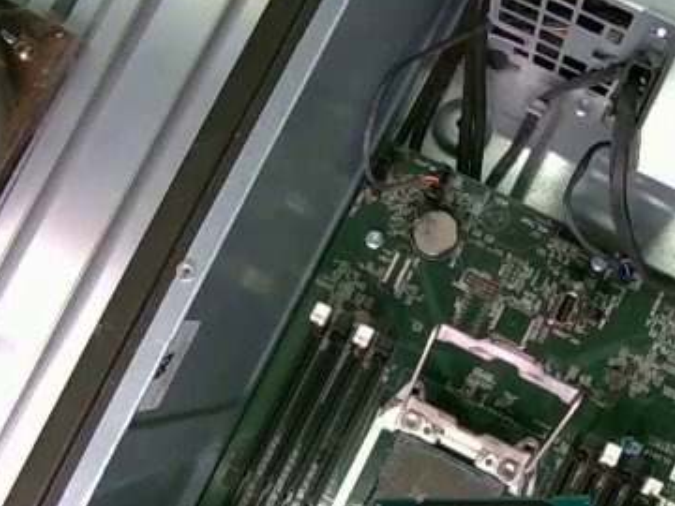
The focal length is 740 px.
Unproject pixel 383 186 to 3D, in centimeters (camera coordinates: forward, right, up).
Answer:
(33.1, 2.1, 2.9)

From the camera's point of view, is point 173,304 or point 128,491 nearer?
point 173,304

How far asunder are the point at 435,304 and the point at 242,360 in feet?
0.288

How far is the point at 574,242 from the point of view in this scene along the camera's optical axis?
31.5cm

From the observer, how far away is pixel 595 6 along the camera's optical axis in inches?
10.44

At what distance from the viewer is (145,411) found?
0.229 m

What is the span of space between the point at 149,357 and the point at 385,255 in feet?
0.529

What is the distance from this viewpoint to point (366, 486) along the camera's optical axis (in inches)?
12.60

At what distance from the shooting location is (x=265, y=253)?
26.0 cm

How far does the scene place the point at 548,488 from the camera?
0.304 meters

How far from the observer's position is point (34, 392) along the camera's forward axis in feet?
1.239

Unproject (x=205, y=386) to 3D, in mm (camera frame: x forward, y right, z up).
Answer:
(271, -46, -48)

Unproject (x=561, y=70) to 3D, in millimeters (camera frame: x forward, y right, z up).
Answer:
(329, 101, 83)

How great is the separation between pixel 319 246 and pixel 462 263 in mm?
63

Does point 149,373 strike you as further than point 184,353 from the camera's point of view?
No

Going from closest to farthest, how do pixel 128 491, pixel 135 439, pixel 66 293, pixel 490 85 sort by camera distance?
pixel 135 439
pixel 128 491
pixel 490 85
pixel 66 293

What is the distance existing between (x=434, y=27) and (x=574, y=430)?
0.189 m

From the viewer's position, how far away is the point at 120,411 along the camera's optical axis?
7.42 inches

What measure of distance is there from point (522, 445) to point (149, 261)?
0.190 metres

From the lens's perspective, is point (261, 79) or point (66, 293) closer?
point (261, 79)

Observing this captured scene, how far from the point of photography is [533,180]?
0.341 meters

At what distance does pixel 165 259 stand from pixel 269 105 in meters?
0.046

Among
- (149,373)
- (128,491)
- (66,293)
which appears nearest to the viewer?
(149,373)
